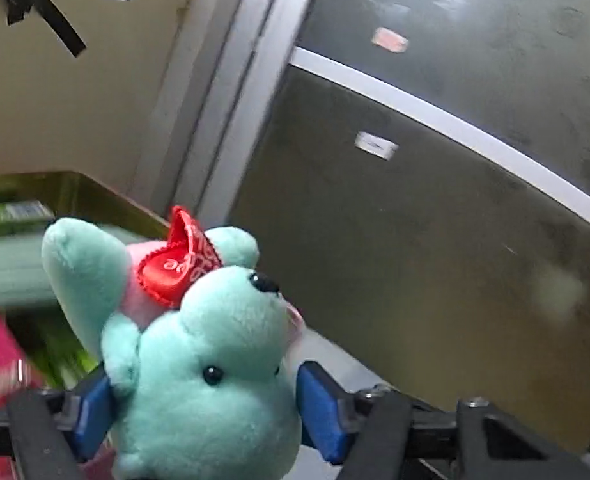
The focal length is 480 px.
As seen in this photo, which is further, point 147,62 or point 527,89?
point 147,62

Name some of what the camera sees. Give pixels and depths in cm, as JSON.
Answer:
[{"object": "teal plush toy", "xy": [203, 353], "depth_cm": 13.1}]

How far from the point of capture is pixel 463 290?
48.7 cm

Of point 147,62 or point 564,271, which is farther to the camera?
point 147,62

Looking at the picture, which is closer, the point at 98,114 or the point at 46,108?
the point at 46,108

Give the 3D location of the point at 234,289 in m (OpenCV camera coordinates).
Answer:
(-0.018, 0.015, 0.141)

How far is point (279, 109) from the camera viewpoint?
0.542 m

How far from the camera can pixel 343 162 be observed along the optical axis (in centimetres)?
52.1

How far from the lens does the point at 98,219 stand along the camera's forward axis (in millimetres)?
442

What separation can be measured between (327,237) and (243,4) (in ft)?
1.031

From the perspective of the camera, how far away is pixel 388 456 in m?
0.077

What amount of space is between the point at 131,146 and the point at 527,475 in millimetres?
605

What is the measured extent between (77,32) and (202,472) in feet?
1.522

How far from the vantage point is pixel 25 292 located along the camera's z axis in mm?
230

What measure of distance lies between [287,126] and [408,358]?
297 mm

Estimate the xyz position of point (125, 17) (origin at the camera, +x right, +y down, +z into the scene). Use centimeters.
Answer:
(-18.1, -25.5, 47.4)

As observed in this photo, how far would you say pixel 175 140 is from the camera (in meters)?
0.608

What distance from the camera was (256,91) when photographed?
53.7cm
